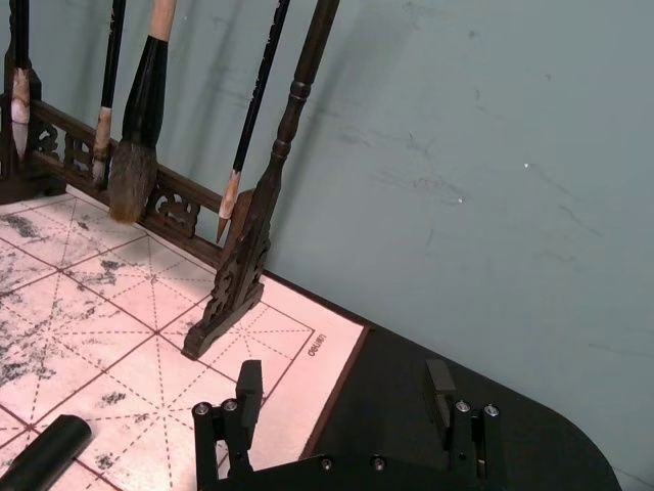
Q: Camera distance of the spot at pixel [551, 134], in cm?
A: Somewhere near 33.0cm.
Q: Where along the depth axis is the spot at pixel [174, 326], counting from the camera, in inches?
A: Its depth is about 12.5in.
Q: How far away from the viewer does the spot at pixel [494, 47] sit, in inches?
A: Looks like 12.7in.
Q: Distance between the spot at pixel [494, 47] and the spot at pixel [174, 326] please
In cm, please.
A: Roughly 34.2cm.
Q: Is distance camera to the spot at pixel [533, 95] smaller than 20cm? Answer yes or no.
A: no
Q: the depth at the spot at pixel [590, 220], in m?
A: The depth is 0.341m.
